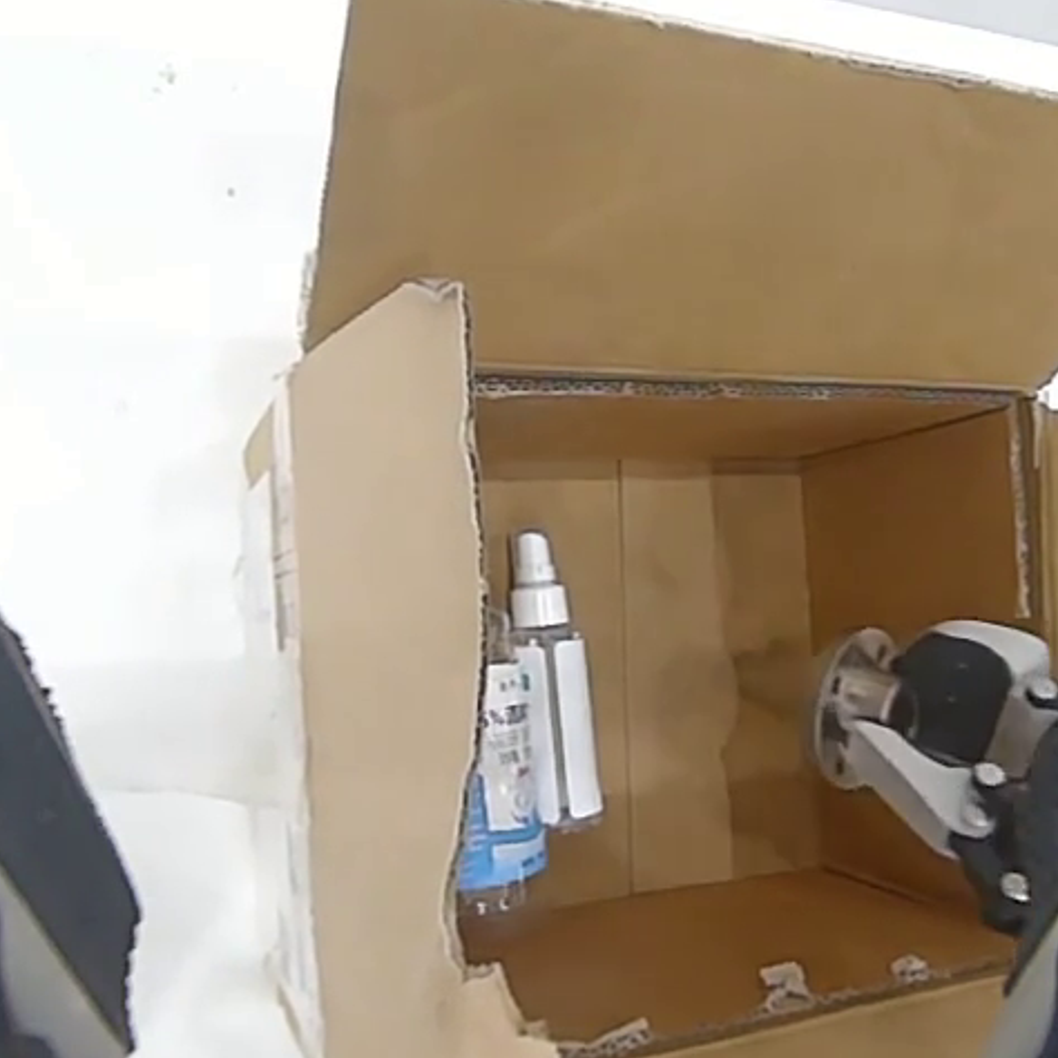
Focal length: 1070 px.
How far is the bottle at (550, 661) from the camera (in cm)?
49.5
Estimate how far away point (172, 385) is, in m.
0.47
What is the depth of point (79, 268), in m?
0.45
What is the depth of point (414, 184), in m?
0.28
